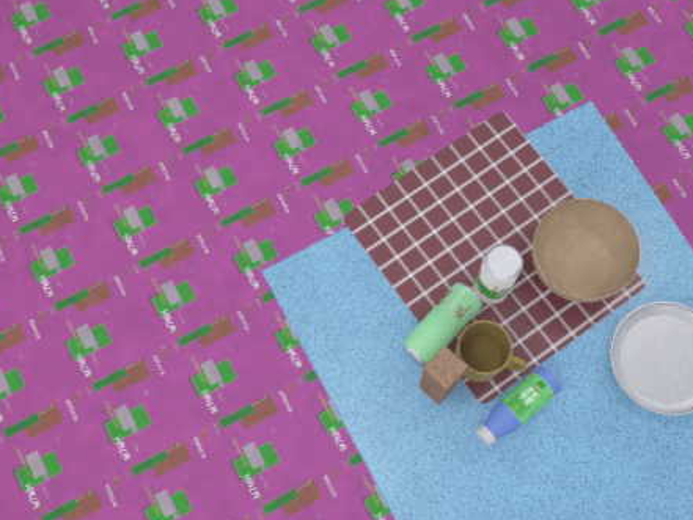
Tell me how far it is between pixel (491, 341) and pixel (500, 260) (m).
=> 0.15
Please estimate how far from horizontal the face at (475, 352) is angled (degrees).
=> 0
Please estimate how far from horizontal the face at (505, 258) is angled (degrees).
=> 0
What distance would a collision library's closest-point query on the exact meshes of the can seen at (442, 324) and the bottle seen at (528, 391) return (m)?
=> 0.11
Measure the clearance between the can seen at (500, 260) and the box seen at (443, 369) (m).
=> 0.12
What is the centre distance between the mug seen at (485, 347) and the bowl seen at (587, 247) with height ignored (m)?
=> 0.22
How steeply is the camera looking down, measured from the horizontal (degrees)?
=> 71
